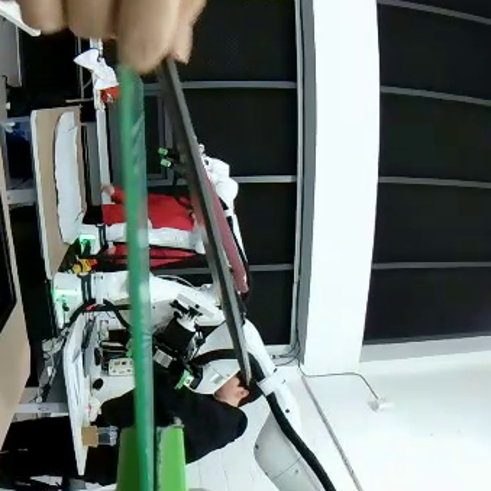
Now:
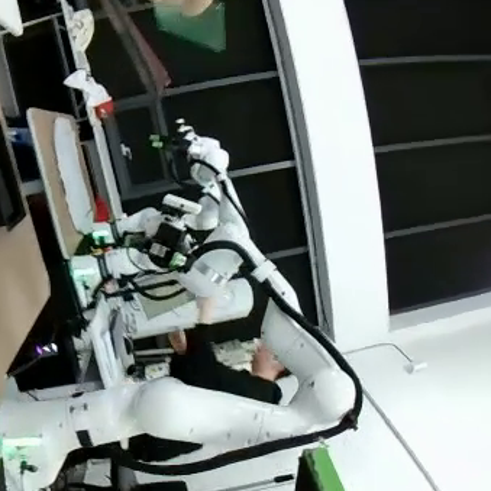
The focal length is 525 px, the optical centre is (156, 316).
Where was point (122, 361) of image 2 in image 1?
[90, 378]
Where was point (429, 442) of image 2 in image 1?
[383, 486]
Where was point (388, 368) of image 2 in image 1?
[353, 400]
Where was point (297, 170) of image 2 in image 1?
[297, 186]
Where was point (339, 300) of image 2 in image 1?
[316, 323]
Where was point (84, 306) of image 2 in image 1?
[60, 326]
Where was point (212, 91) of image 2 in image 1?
[224, 91]
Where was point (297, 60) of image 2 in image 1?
[318, 75]
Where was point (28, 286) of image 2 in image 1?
[9, 380]
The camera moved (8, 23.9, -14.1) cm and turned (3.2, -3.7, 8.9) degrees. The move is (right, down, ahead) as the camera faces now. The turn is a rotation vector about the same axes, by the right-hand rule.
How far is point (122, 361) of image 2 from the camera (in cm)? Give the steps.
Match in image 1: (90, 378)
Lens distortion: small
With the camera's turn undone = (90, 378) rotated by (-3.2, 3.7, -8.9) degrees = (136, 414)
Disparity in y = 414 - 361 = 53 px
Pixels from centre = 414 - 316 = 98 px
Depth = (focal length · move down - pixels from centre · move ahead) / disparity = (525 · 23.9 - 98 · (-14.1)) / 53 = (12547.5 - (-1381.8)) / 53 = 13929.3 / 53 = 262.8 cm
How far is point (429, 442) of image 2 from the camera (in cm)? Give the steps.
Match in image 1: (383, 486)
Lens distortion: too large to triangulate
Depth ≈ 365.3 cm
